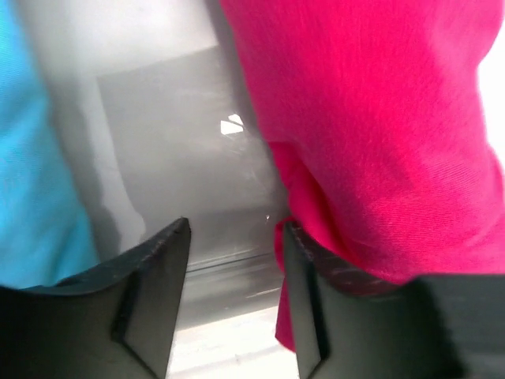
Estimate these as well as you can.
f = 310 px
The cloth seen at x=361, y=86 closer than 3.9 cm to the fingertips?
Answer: no
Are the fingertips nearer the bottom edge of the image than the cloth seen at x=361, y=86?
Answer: yes
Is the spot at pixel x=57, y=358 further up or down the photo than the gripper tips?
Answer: down
